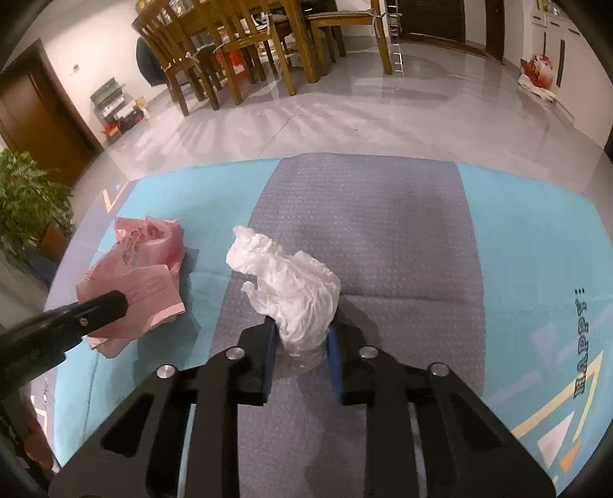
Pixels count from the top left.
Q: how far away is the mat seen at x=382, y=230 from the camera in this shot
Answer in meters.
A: ~0.162 m
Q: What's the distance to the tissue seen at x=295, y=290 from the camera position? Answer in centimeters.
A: ~10.2 cm
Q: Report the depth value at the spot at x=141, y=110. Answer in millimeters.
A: ~2051 mm
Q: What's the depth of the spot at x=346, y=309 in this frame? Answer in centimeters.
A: ~13.8 cm
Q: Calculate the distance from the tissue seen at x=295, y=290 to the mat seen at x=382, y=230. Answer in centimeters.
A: ~9.0 cm
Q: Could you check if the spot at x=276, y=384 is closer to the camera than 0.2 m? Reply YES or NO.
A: YES
